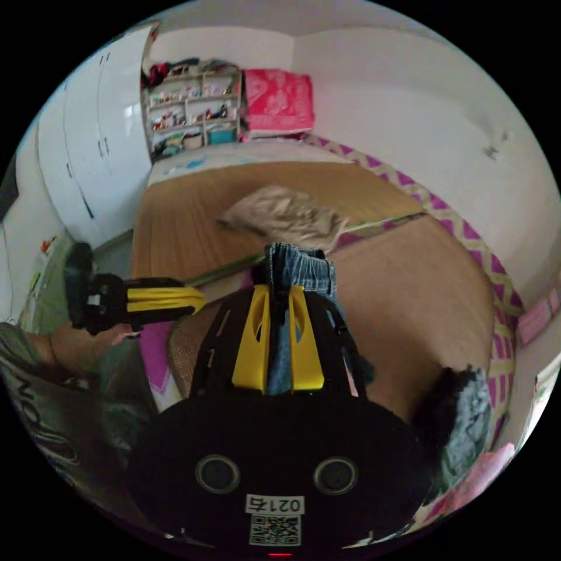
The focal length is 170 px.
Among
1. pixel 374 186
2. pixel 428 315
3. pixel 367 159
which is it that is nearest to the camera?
pixel 428 315

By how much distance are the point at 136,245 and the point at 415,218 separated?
1.791m

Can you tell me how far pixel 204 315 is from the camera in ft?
1.413

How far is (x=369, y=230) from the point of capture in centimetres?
77.1

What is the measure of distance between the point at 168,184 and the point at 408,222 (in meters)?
1.762

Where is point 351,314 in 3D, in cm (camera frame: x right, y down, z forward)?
(21.4, 9.0, 49.0)

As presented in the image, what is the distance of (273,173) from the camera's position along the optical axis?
1052 mm

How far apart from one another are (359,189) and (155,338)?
1.500m

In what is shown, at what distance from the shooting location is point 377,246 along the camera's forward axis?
0.707 meters

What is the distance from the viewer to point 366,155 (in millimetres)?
1530

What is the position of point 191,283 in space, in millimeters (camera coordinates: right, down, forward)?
(-285, -6, 477)

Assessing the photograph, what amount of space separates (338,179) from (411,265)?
925 mm

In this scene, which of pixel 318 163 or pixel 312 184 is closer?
pixel 312 184

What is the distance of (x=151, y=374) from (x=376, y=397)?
0.612 m

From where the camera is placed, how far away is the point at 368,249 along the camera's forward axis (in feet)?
2.229

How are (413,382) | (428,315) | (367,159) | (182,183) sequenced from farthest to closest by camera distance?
(367,159) → (182,183) → (428,315) → (413,382)

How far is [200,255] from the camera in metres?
0.545

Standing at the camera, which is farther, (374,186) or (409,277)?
(374,186)

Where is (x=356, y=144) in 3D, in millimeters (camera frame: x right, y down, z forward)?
(941, -1805, 1551)

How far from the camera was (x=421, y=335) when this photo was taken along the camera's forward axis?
1.523 ft

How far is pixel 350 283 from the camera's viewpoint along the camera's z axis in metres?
0.559

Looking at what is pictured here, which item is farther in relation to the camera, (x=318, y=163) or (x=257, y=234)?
(x=318, y=163)

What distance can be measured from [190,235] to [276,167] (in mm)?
992
